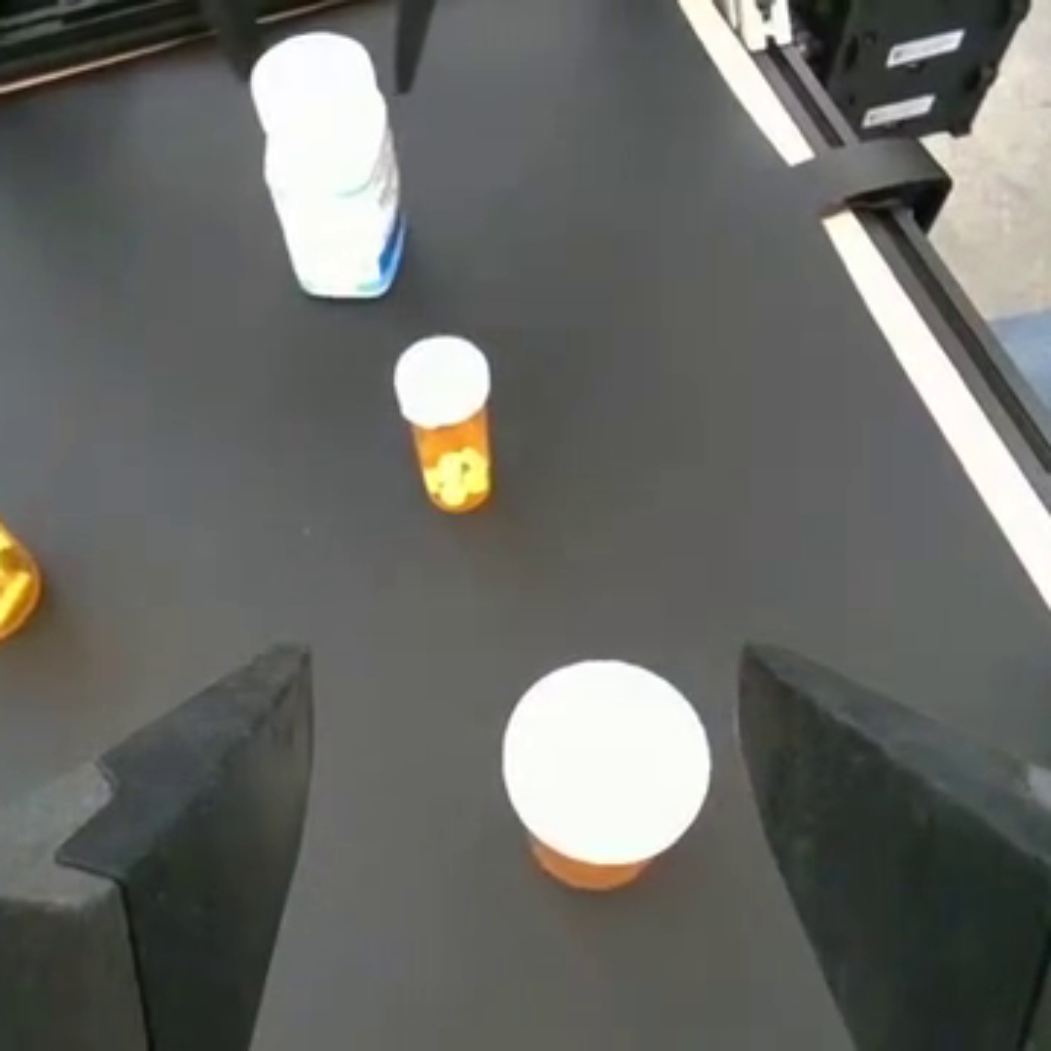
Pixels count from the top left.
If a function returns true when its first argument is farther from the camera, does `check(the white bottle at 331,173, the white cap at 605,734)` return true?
yes
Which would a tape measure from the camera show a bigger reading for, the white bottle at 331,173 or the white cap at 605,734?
the white bottle
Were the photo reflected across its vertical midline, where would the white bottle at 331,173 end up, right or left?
right
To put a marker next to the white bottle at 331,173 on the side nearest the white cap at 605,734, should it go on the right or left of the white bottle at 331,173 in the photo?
right
